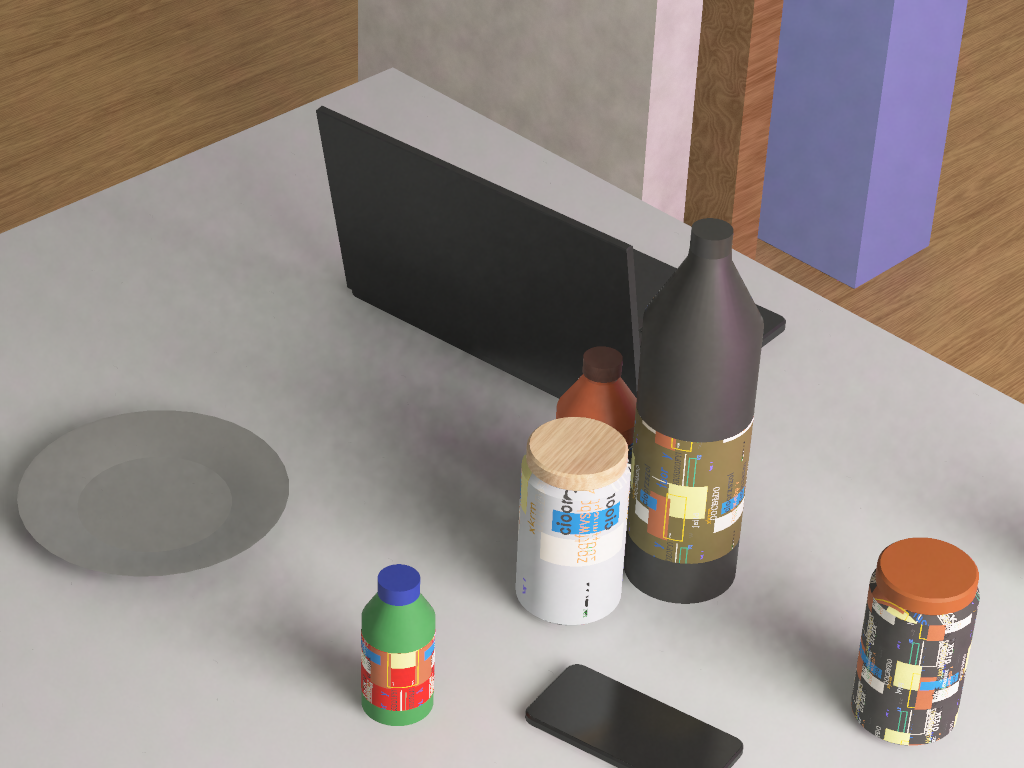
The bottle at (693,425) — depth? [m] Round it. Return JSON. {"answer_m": 1.8}
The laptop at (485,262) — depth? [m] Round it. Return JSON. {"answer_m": 2.1}
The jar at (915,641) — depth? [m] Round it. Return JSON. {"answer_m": 1.7}
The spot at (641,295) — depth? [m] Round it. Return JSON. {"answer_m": 2.2}
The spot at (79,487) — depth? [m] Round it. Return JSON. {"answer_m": 2.0}
